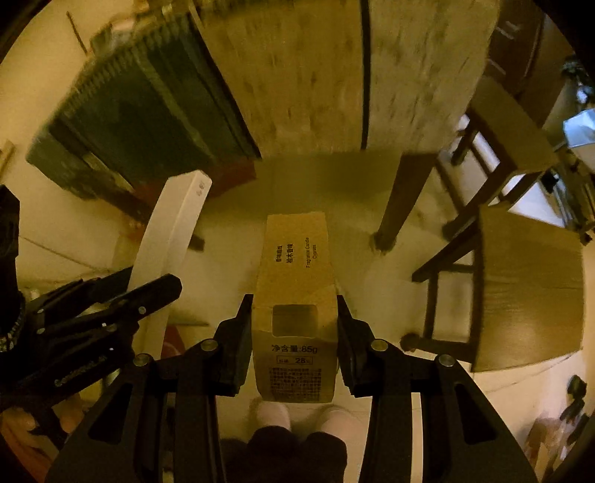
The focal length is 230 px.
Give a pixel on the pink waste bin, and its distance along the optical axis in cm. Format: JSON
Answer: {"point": null, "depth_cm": null}
